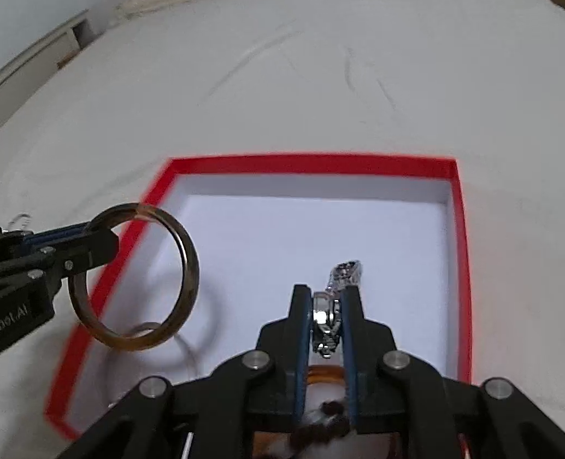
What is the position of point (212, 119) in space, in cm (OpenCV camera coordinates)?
(-7.8, -11.8, 34.9)

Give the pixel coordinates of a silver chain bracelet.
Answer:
(344,272)

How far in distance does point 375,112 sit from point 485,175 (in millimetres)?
125

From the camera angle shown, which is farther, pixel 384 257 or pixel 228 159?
pixel 228 159

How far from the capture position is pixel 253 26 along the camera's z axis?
575 millimetres

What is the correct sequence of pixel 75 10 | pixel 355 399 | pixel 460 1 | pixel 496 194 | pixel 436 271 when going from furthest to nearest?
1. pixel 75 10
2. pixel 460 1
3. pixel 496 194
4. pixel 436 271
5. pixel 355 399

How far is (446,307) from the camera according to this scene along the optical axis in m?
0.160

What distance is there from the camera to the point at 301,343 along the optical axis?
8.8 centimetres

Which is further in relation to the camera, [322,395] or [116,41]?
[116,41]

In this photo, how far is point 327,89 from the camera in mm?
341

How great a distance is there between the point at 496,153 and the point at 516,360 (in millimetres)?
171

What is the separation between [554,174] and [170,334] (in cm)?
28.8

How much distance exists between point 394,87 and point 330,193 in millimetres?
181

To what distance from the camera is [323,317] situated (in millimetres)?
113

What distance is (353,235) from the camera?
0.205 meters

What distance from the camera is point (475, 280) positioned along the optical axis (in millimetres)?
169

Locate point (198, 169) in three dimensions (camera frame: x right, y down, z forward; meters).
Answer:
(-0.063, -0.043, 0.242)

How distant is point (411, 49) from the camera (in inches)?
14.95
